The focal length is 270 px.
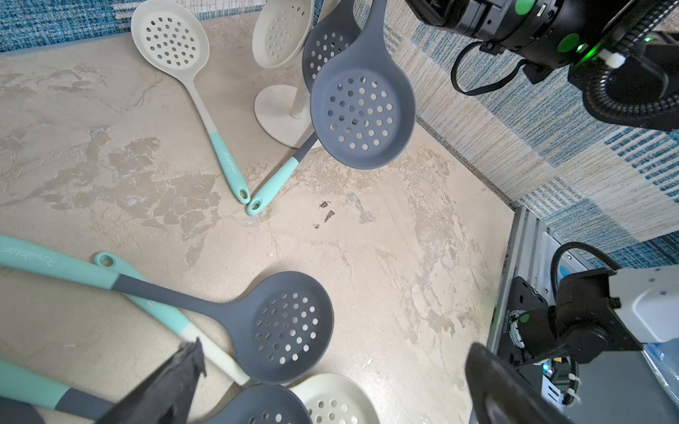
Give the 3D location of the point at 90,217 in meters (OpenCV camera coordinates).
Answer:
(-0.259, 0.005, 0.276)

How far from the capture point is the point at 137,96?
0.359 meters

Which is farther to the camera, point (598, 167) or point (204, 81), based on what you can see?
point (598, 167)

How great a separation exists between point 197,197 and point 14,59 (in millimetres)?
271

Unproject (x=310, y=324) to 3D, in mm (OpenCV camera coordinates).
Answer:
(-31, 111, 291)

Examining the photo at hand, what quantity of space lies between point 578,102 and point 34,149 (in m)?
0.795

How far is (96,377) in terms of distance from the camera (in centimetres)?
22.8

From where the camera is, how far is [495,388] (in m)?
0.085

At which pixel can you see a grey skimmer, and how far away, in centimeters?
(363, 113), 25.7 centimeters

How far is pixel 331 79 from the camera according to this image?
0.247 meters

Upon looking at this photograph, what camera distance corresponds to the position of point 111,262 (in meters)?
0.266

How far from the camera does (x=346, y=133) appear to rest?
25.6 cm

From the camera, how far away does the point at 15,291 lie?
0.229m

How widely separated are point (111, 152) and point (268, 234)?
20.3 centimetres

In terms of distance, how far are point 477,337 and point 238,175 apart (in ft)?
1.337

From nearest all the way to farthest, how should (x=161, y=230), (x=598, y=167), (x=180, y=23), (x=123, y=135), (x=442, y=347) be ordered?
(x=161, y=230) → (x=123, y=135) → (x=442, y=347) → (x=180, y=23) → (x=598, y=167)

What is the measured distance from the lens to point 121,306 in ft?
0.838
